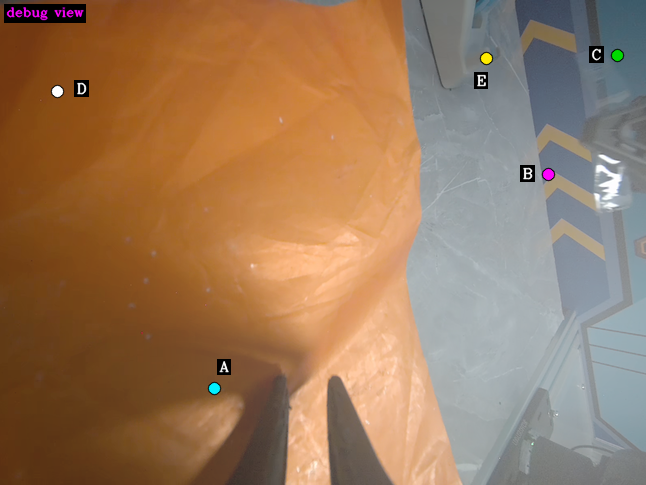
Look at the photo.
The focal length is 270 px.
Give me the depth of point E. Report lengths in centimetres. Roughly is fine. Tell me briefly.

Close to 27 cm.

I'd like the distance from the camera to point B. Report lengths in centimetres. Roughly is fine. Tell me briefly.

Somewhere near 53 cm.

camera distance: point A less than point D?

No.

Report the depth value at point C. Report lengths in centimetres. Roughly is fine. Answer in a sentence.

It's 43 cm away.

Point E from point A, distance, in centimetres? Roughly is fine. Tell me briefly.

roughly 34 cm

